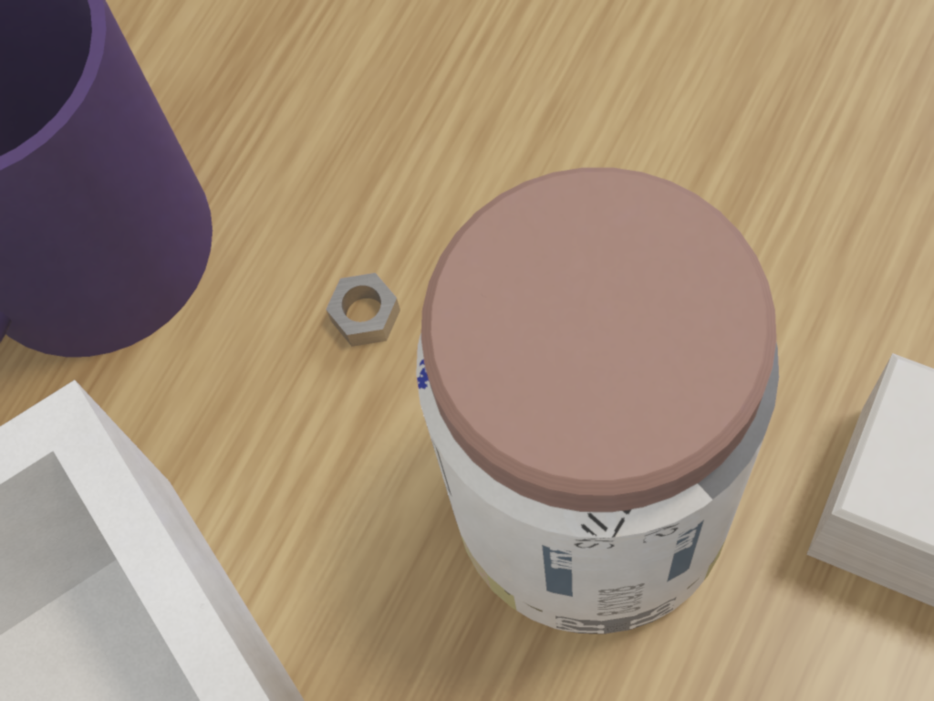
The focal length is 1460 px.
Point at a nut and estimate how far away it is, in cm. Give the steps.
Position in the image: (358, 291)
Edges: (329, 315), (398, 303)
Size in the image = √((398 − 329)² + (315 − 303)²) = 70 px
Actual size ≈ 1.8 cm
Depth = focal length × actual size ÷ size in the image = 1460 × 1.8 ÷ 70 = 37.5 cm
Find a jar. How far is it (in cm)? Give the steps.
Position in the image: (596, 392)
Edges: (417, 378), (769, 422)
Size in the image = √((769 − 417)² + (422 − 378)²) = 355 px
Actual size ≈ 6.4 cm
Depth = focal length × actual size ÷ size in the image = 1460 × 6.4 ÷ 355 = 26.3 cm
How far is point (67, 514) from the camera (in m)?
0.324
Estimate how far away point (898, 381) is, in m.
0.325
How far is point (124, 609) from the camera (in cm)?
35.7
